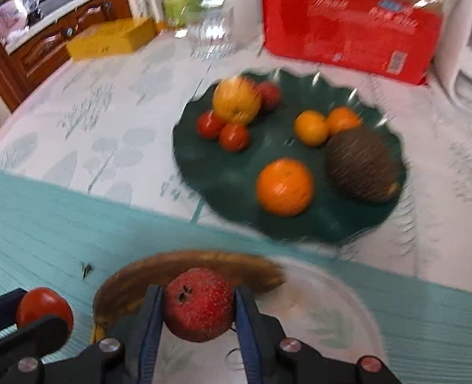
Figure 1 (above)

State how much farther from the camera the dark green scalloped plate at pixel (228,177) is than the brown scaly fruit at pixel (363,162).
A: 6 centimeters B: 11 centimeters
A: 6 centimeters
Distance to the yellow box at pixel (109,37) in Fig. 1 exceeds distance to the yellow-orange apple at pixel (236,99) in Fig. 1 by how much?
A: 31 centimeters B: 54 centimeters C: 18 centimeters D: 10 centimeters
C: 18 centimeters
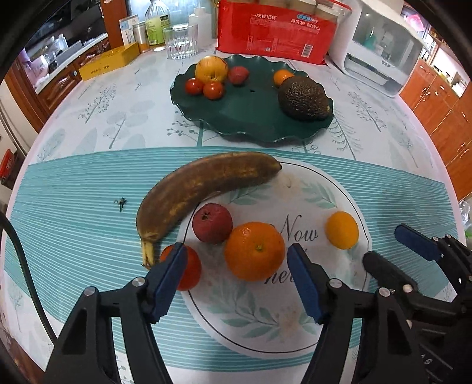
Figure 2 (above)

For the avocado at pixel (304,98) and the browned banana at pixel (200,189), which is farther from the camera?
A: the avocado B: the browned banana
A: the avocado
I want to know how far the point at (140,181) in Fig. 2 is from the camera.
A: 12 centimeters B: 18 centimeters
B: 18 centimeters
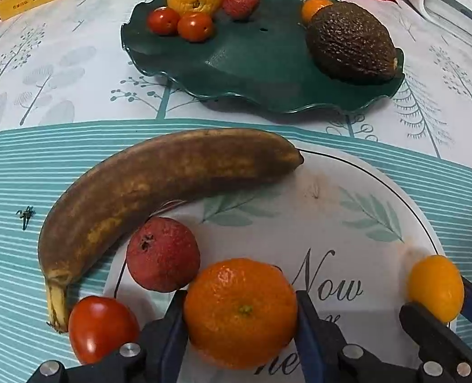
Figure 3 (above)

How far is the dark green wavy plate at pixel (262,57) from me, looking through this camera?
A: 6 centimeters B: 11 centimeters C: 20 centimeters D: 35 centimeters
C: 20 centimeters
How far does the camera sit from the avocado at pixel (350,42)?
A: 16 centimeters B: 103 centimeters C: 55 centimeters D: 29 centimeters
A: 16 centimeters
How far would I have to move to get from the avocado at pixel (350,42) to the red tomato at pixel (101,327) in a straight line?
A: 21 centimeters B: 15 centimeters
A: 21 centimeters
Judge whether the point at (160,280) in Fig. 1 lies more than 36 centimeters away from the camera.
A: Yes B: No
B: No
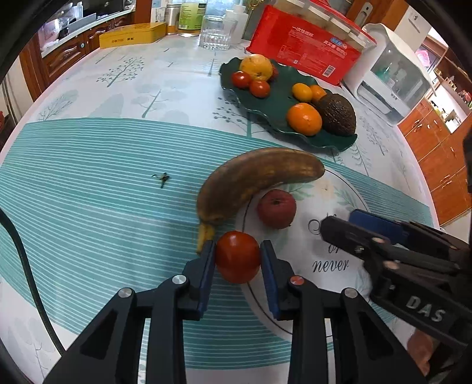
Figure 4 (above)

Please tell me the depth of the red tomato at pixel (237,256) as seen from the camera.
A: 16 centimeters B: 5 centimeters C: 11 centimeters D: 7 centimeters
C: 11 centimeters
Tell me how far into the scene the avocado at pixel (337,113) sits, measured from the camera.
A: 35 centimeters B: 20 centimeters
B: 20 centimeters
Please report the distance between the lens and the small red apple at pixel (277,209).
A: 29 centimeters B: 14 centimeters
B: 14 centimeters
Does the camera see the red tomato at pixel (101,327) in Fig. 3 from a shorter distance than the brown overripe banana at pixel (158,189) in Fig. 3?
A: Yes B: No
A: Yes
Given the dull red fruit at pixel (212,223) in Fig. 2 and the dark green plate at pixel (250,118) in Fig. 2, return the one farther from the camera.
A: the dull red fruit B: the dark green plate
B: the dark green plate
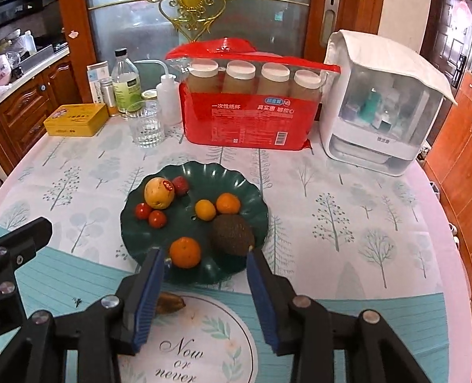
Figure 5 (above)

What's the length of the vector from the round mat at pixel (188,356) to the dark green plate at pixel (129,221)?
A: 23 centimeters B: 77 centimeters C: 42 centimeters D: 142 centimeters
A: 23 centimeters
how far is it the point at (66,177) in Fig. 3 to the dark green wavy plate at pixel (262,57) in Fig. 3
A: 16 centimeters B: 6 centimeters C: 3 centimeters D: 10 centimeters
A: 16 centimeters
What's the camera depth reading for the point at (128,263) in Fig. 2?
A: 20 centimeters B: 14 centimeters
B: 14 centimeters
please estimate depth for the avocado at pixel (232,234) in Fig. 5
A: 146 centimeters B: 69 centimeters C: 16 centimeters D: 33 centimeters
D: 33 centimeters
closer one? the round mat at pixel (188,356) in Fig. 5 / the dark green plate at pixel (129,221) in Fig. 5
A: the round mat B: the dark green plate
A: the round mat
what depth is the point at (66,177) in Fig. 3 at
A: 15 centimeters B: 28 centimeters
A: 15 centimeters
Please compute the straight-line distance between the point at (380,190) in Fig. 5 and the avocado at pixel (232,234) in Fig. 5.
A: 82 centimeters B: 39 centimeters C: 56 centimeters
B: 39 centimeters
